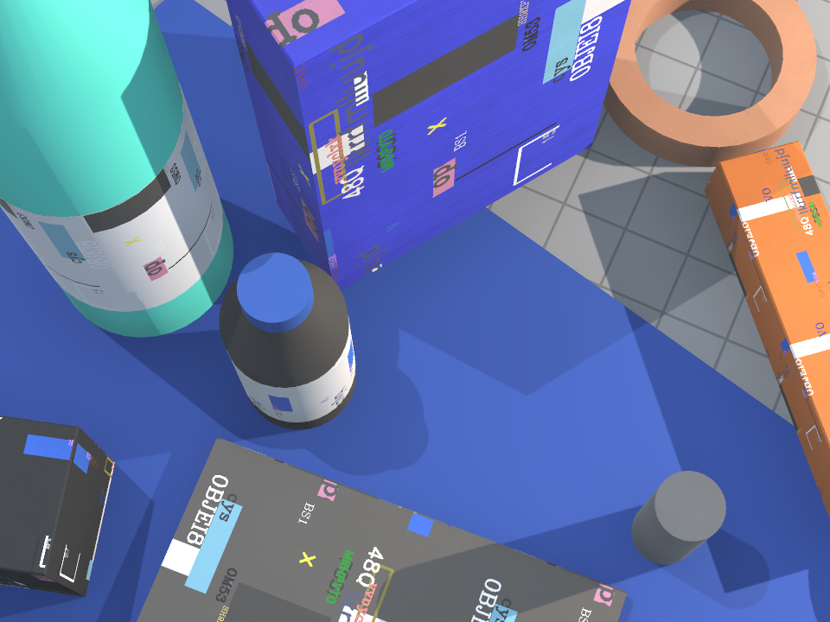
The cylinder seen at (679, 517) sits 58.0 cm from the camera.
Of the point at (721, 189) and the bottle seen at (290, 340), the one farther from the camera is the point at (721, 189).
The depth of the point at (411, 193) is 62.5 cm.
